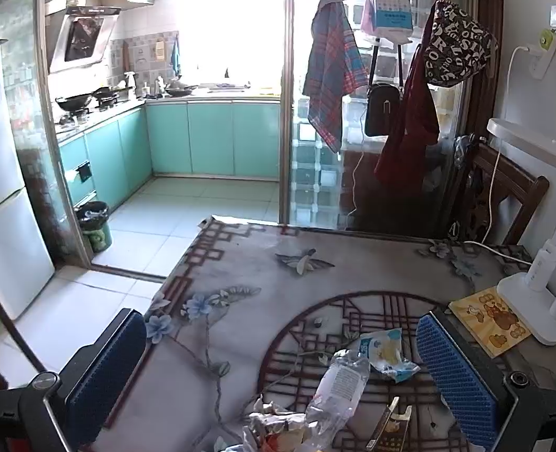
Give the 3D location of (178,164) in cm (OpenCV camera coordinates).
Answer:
(-93.4, -57.2, 289.4)

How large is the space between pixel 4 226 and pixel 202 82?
7.037 feet

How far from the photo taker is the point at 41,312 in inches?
55.68

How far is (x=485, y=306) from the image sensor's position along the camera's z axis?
0.546 metres

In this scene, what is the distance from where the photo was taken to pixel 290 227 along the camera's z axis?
0.815 metres

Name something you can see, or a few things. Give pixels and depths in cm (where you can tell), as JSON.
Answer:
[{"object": "crumpled foil wrapper", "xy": [275, 426], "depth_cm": 30.8}, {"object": "cigarette pack", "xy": [387, 432], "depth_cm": 34.8}, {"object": "crushed clear bottle", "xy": [337, 386]}, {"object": "blue-white wrapper", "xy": [384, 352], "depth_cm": 47.2}, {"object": "white desk lamp", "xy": [537, 289], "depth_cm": 53.5}, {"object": "floral-cloth table", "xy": [232, 279], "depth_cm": 64.4}]

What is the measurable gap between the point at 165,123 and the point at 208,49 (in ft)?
2.883

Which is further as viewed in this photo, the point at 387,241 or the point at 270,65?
the point at 270,65

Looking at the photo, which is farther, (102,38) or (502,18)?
(102,38)

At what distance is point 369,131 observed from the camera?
1.090m

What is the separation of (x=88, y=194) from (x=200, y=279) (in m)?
1.887

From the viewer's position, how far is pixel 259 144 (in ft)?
8.776

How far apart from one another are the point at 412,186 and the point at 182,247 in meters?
1.445

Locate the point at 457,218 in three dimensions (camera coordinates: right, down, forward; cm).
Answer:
(66.1, -2.4, 105.7)

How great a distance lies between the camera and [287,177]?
50.59 inches

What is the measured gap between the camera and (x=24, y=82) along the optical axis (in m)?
1.208

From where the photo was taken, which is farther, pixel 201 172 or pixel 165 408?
pixel 201 172

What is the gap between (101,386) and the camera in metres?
0.074
